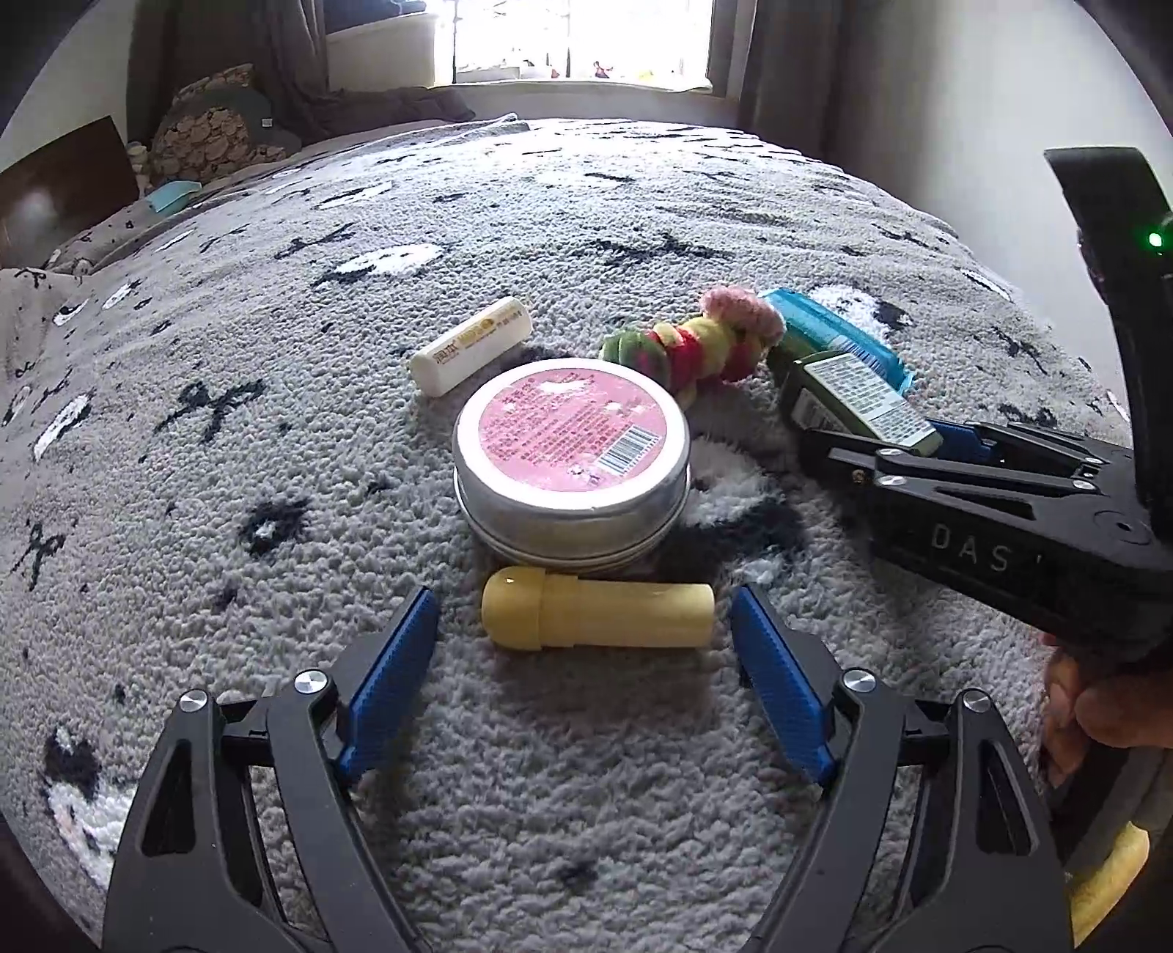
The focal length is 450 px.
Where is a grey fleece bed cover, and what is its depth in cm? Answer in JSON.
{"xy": [226, 465], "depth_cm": 14.2}
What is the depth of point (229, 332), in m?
0.21
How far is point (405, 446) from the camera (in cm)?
14.8
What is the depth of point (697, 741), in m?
0.09
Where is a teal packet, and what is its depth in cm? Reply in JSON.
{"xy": [816, 329], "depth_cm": 18.3}
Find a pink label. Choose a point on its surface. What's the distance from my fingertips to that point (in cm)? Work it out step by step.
Where the fingertips would meet: at (587, 589), depth ≈ 13.1 cm
Pink label: at (568, 428), depth ≈ 11.9 cm
Forward = object depth − fingertip depth = 11.9 − 13.1 = -1.2 cm
Right of the fingertips ≈ -0.5 cm
Down from the fingertips ≈ -4.6 cm
Distance = √(forward² + right² + down²) = √((-1.2)² + (-0.5)² + (-4.6)²) = 4.8 cm
